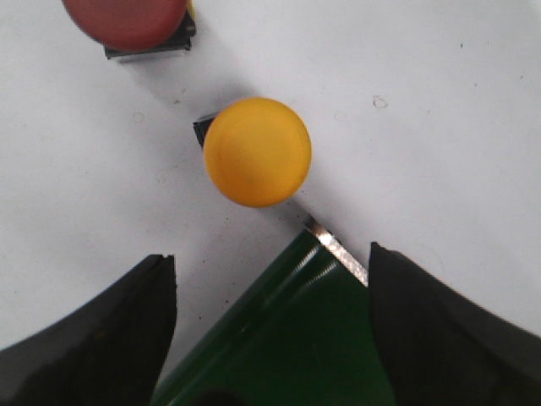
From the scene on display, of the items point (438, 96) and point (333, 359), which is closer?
point (333, 359)

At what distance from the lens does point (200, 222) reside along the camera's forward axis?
0.737 ft

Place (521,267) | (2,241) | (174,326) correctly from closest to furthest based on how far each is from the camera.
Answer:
1. (174,326)
2. (2,241)
3. (521,267)

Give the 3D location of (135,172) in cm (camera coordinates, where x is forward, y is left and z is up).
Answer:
(21.4, 6.9, 0.7)

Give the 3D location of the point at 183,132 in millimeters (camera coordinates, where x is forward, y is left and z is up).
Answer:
(215, 45, 28)

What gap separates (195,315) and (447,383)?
0.178m

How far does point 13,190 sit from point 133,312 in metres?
0.156

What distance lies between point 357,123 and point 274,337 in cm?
12.5

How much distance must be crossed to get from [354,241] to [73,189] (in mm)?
154

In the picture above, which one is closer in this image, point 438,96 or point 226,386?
point 226,386

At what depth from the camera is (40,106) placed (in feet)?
0.659

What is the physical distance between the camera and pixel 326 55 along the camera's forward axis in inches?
8.80

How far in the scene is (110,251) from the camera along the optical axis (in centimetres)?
21.8

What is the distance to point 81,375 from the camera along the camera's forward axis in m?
0.063

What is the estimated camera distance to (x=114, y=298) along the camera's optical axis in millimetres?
87

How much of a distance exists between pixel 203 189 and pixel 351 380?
115mm

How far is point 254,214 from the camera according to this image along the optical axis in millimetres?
229

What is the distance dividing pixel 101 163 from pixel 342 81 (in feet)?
0.438

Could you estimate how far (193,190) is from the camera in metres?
0.221

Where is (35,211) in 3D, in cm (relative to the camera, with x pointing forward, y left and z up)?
(20.8, 11.7, -1.3)

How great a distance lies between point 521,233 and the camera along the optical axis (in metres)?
0.267

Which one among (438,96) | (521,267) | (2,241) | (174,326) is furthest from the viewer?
(521,267)

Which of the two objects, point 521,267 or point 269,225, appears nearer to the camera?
point 269,225
